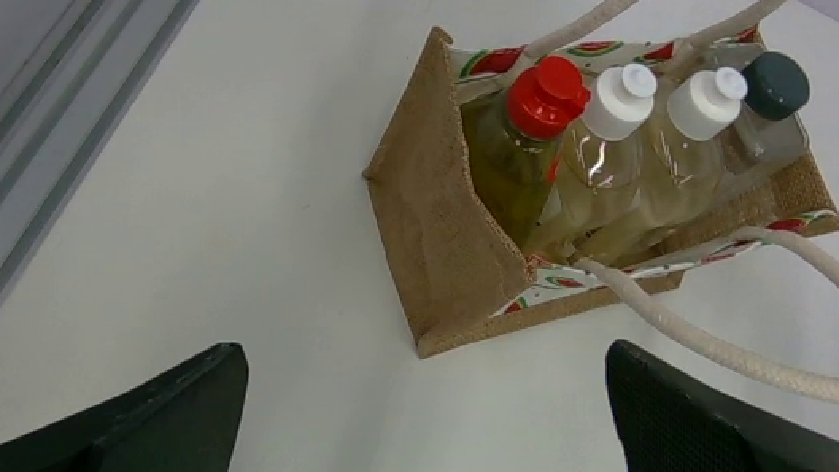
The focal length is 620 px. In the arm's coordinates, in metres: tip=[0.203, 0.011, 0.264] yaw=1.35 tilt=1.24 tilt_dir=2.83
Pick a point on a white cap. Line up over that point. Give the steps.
White cap: at (703, 105)
Where the gripper would land: (311, 450)
Offset right in the image ≈ 0.162 m
Offset up in the image ≈ 0.152 m
Image right, in the arm's axes = (cos(yaw), sin(yaw)) = (cos(1.35), sin(1.35)) = (0.219, 0.976)
Image up, in the arm's axes = (-sin(yaw), cos(yaw)) = (-0.976, 0.219)
Move = offset right · image right + offset up · image up = 0.162 · (0.219, 0.976) + 0.152 · (-0.976, 0.219) = (-0.113, 0.191) m
New position = tip + move = (0.203, 0.011) + (-0.113, 0.191) = (0.090, 0.202) m
Distance to move = √((-0.113)² + 0.191²) = 0.222 m
Lined up before the move (within 0.02 m)? 0.222 ≥ 0.02, so no
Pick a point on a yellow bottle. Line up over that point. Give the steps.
Yellow bottle: at (682, 166)
Where the gripper would land: (311, 450)
Offset right in the image ≈ 0.168 m
Offset up in the image ≈ 0.135 m
Image right, in the arm's axes = (cos(yaw), sin(yaw)) = (cos(1.35), sin(1.35)) = (0.219, 0.976)
Image up, in the arm's axes = (-sin(yaw), cos(yaw)) = (-0.976, 0.219)
Move = offset right · image right + offset up · image up = 0.168 · (0.219, 0.976) + 0.135 · (-0.976, 0.219) = (-0.095, 0.194) m
New position = tip + move = (0.203, 0.011) + (-0.095, 0.194) = (0.108, 0.205) m
Distance to move = √((-0.095)² + 0.194²) = 0.216 m
Lined up before the move (within 0.02 m)? 0.216 ≥ 0.02, so no
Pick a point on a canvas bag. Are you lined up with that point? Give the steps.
Canvas bag: at (466, 285)
Where the gripper would land: (311, 450)
Offset right in the image ≈ 0.067 m
Offset up in the image ≈ 0.077 m
Image right, in the arm's axes = (cos(yaw), sin(yaw)) = (cos(1.35), sin(1.35)) = (0.219, 0.976)
Image up, in the arm's axes = (-sin(yaw), cos(yaw)) = (-0.976, 0.219)
Move = offset right · image right + offset up · image up = 0.067 · (0.219, 0.976) + 0.077 · (-0.976, 0.219) = (-0.060, 0.082) m
New position = tip + move = (0.203, 0.011) + (-0.060, 0.082) = (0.143, 0.093) m
Distance to move = √((-0.060)² + 0.082²) = 0.102 m
Lined up (within 0.02 m)? 0.102 ≥ 0.02, so no
